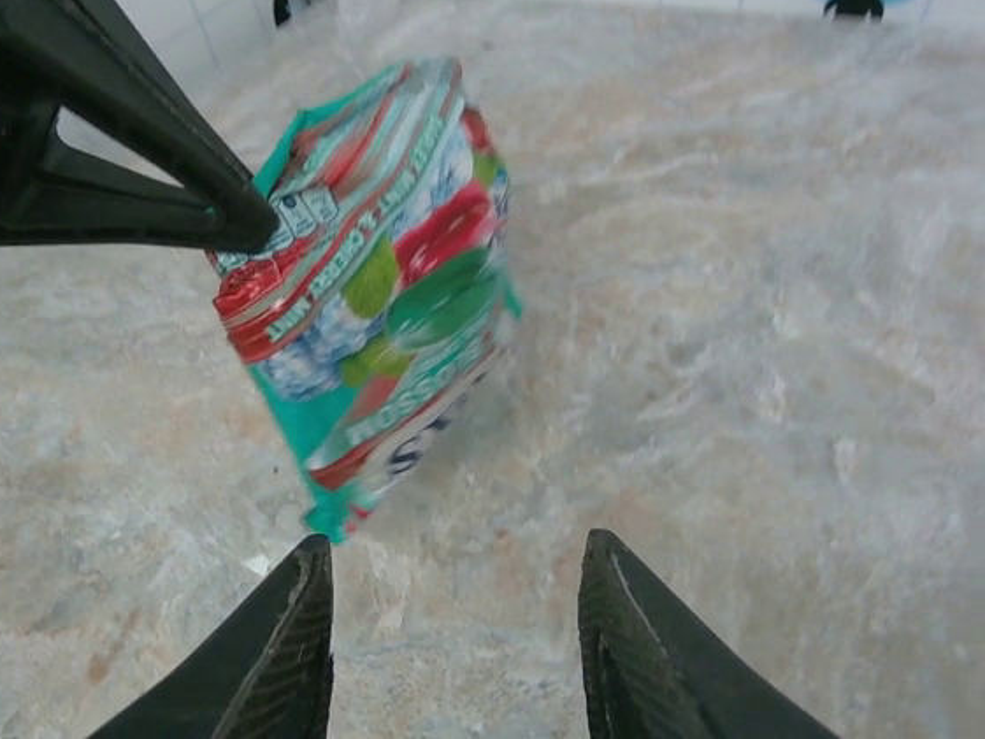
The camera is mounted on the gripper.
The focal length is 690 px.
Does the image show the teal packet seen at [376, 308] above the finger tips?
yes
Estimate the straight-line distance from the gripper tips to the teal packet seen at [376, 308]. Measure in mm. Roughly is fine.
126
